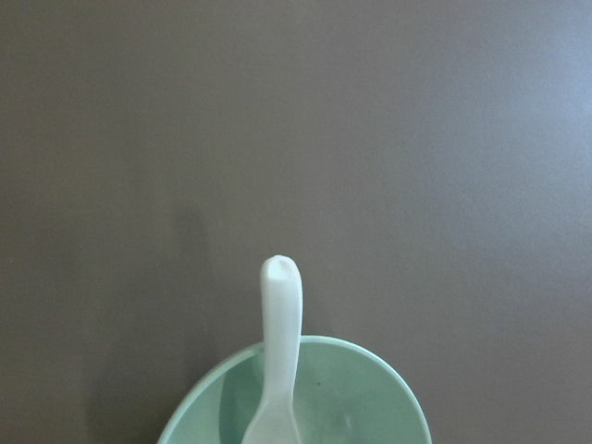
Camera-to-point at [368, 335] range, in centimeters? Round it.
26 cm.
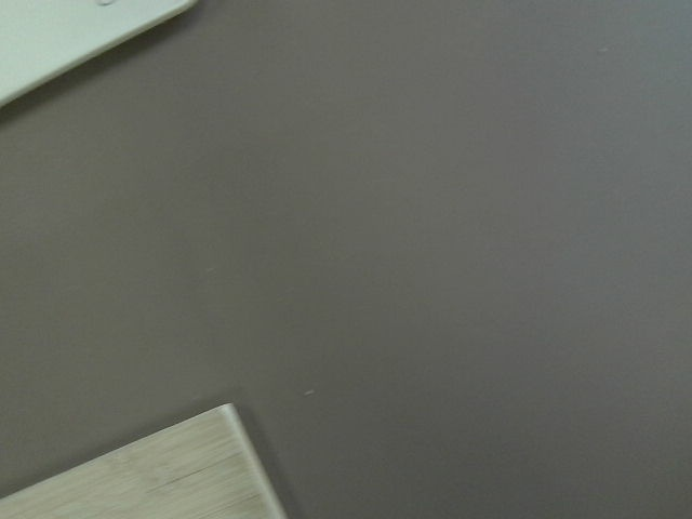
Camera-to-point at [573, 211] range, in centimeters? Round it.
35 cm.
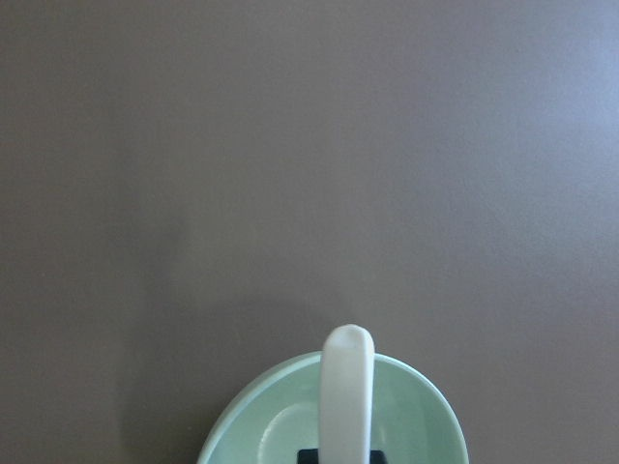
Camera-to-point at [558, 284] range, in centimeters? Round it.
32 cm.
